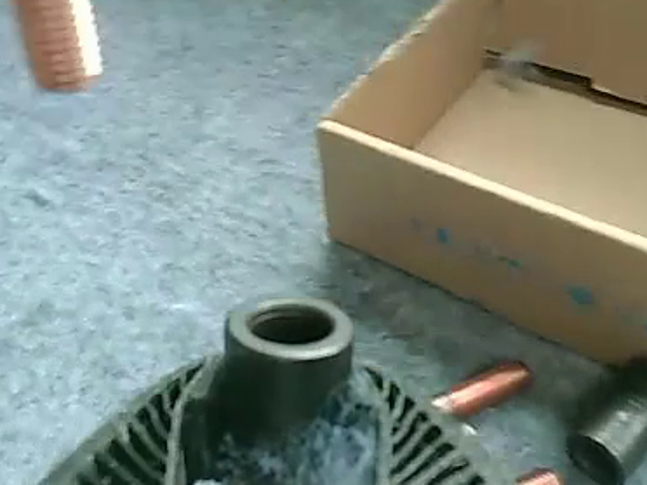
### Point (9, 214) and the black sleeve near (287, 355): distance? Round it.
Approx. 0.23 m.

### Could you estimate how far point (228, 160) is from the camera? Round it.
Approx. 0.32 m.

### Determine whether point (84, 296) is positioned at a distance of less than 0.4 m from the camera. Reply YES or NO.
YES.

### So how far away from us is point (447, 372) in this picture? Round it.
Approx. 0.24 m.

### Who's farther from the camera here, point (599, 440) or point (54, 46)?
Point (599, 440).

### camera to the black sleeve near (287, 355) distance pls
Round it.
Approx. 0.10 m.

### Of the two, point (266, 324) and point (9, 214), which is closest to the camera?
Point (266, 324).

